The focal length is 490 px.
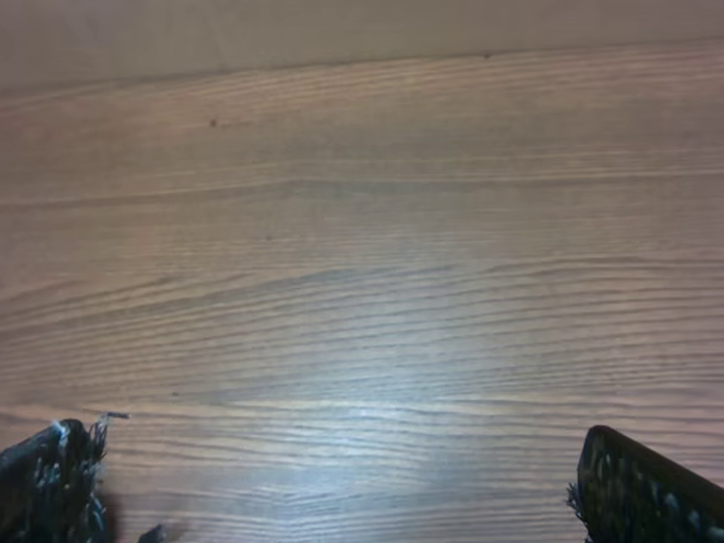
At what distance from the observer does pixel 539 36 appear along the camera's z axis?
53.3cm

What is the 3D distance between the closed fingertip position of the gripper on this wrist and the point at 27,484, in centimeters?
5.2

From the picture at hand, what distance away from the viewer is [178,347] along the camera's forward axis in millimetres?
438

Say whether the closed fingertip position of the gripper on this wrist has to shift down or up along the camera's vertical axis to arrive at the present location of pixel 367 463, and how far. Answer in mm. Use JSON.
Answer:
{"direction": "down", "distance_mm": 120}

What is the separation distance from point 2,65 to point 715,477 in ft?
2.630

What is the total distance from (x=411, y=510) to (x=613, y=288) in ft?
0.843

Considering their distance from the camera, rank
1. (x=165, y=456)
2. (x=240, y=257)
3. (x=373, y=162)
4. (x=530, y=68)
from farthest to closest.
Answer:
1. (x=530, y=68)
2. (x=373, y=162)
3. (x=240, y=257)
4. (x=165, y=456)

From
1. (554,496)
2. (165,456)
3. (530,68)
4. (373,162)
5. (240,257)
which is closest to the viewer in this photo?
(554,496)

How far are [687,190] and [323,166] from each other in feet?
1.153

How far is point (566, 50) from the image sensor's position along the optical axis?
54.6 centimetres

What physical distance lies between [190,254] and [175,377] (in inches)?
4.74

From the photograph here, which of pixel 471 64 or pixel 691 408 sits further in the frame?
pixel 471 64

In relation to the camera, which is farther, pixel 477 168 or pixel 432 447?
pixel 477 168

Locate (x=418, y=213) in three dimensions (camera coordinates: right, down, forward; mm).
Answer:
(54, -56, 478)

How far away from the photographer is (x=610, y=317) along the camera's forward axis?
0.430m

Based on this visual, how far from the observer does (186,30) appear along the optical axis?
0.511m

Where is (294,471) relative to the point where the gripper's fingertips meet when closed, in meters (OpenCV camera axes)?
(-0.051, 0.127, 0.300)

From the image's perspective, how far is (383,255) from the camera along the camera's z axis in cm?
46.3

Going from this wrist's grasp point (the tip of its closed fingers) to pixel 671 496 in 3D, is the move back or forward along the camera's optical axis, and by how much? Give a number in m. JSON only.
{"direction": "back", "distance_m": 0.023}

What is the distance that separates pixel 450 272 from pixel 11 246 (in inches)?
17.51

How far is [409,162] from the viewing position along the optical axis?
0.500 m

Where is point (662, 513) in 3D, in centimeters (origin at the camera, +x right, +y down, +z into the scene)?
(4.5, 3.6, 7.4)

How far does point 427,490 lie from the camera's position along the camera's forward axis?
1.261 feet

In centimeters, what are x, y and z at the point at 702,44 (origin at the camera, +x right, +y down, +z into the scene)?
(36.9, -24.7, 53.9)

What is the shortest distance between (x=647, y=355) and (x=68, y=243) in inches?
21.71

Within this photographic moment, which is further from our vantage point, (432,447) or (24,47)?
(24,47)

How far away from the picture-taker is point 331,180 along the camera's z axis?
0.497 meters
